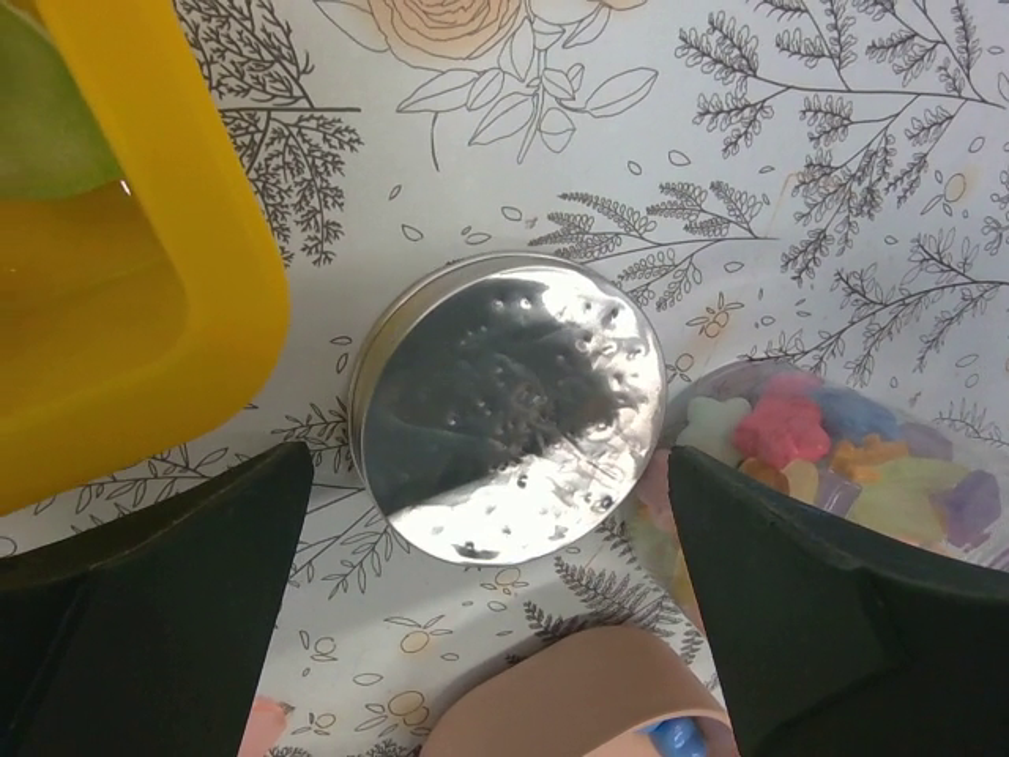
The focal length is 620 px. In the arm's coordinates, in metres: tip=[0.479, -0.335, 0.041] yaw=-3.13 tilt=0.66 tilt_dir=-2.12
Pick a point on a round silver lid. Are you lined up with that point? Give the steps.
Round silver lid: at (510, 387)
Going straight down, the gripper lands at: (481, 453)
Gap right in the picture ≈ 0.007 m
Gap up in the picture ≈ 0.016 m
Picture right, in the arm's axes = (cos(yaw), sin(yaw)) = (cos(-3.13), sin(-3.13)) = (-1.000, -0.012)
Picture up, in the arm's axes = (-sin(yaw), cos(yaw)) = (0.012, -1.000)
Move = gap right × picture right + gap up × picture up = 0.007 × (-1.000, -0.012) + 0.016 × (0.012, -1.000) = (-0.007, -0.016) m
New position = tip + move = (0.479, -0.335) + (-0.007, -0.016) = (0.472, -0.351) m
Length of the move = √((-0.007)² + (-0.016)²) = 0.017 m
Lined up (within 0.02 m)? 0.017 < 0.02, so yes
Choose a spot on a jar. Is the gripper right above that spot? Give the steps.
Jar: at (814, 440)
Going straight down, the gripper lands at: (481, 453)
Gap right in the picture ≈ 0.080 m
Gap up in the picture ≈ 0.001 m
Picture right, in the arm's axes = (cos(yaw), sin(yaw)) = (cos(-3.13), sin(-3.13)) = (-1.000, -0.012)
Picture up, in the arm's axes = (-sin(yaw), cos(yaw)) = (0.012, -1.000)
Move = gap right × picture right + gap up × picture up = 0.080 × (-1.000, -0.012) + 0.001 × (0.012, -1.000) = (-0.080, -0.002) m
New position = tip + move = (0.479, -0.335) + (-0.080, -0.002) = (0.399, -0.337) m
Length of the move = √((-0.080)² + (-0.002)²) = 0.080 m
Lined up (within 0.02 m)? 0.080 ≥ 0.02, so no
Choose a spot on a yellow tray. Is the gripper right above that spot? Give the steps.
Yellow tray: at (201, 303)
Going straight down, the gripper lands at: (481, 453)
Gap right in the picture ≈ -0.054 m
Gap up in the picture ≈ 0.051 m
Picture right, in the arm's axes = (cos(yaw), sin(yaw)) = (cos(-3.13), sin(-3.13)) = (-1.000, -0.012)
Picture up, in the arm's axes = (-sin(yaw), cos(yaw)) = (0.012, -1.000)
Move = gap right × picture right + gap up × picture up = -0.054 × (-1.000, -0.012) + 0.051 × (0.012, -1.000) = (0.055, -0.050) m
New position = tip + move = (0.479, -0.335) + (0.055, -0.050) = (0.534, -0.385) m
Length of the move = √(0.055² + (-0.050)²) = 0.074 m
Lined up (within 0.02 m)? 0.074 ≥ 0.02, so no
